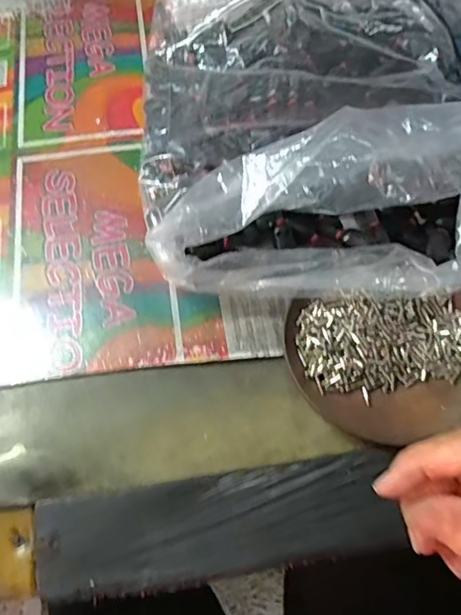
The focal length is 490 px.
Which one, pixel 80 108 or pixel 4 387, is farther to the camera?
pixel 80 108

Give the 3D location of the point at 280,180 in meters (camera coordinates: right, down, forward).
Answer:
(0.027, -0.074, 0.299)

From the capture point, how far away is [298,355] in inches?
11.78

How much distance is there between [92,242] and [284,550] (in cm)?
22.7

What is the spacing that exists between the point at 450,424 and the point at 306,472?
8.3 cm

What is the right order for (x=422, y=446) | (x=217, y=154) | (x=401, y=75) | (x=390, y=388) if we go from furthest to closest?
(x=401, y=75), (x=217, y=154), (x=390, y=388), (x=422, y=446)

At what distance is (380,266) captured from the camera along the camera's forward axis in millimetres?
315

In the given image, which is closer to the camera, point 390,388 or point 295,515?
point 295,515

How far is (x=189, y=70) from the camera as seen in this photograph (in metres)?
0.366

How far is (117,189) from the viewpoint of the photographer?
14.10 inches

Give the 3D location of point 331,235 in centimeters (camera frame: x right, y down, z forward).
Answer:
(6.5, -4.7, 34.1)

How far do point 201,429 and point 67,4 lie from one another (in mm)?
401

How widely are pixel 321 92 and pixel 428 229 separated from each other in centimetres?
12.1

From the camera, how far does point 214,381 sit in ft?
0.984

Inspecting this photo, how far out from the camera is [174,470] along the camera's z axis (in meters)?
0.275

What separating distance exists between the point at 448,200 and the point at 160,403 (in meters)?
0.218

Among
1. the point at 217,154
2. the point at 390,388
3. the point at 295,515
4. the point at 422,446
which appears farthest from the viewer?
the point at 217,154

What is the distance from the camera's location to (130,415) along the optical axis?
28.7 cm

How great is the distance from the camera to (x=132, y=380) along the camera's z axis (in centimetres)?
29.6

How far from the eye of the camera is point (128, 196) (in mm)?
355

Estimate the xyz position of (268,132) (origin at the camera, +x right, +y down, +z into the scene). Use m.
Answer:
(0.023, -0.116, 0.338)

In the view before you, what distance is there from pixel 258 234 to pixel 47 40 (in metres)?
0.268

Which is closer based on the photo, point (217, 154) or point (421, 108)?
point (421, 108)
